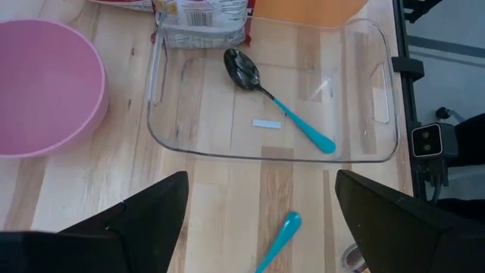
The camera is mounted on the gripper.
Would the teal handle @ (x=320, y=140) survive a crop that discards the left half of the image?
yes
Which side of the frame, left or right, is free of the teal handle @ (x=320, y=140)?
left
